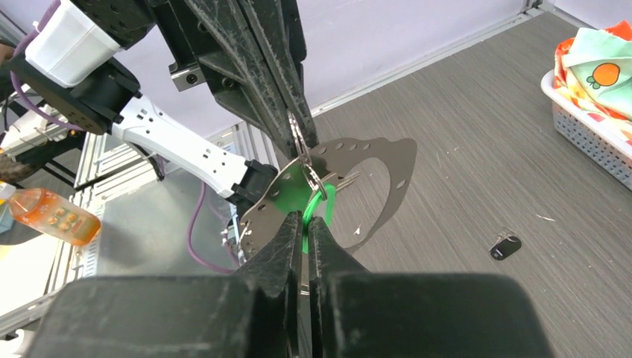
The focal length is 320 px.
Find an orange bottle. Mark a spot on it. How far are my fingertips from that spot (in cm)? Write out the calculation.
Where the fingertips would meet: at (305, 222), depth: about 14.9 cm
Orange bottle: at (40, 209), depth: about 65.1 cm
Forward = object depth - fingertip depth = 65.1 - 14.9 = 50.2 cm
Right of the fingertips: about -55.2 cm
Down from the fingertips: about 3.5 cm
Total distance = sqrt(forward^2 + right^2 + down^2) = sqrt(50.2^2 + (-55.2)^2 + 3.5^2) = 74.7 cm
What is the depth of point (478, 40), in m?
0.747
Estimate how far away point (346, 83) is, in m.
0.837
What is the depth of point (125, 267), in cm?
68.9
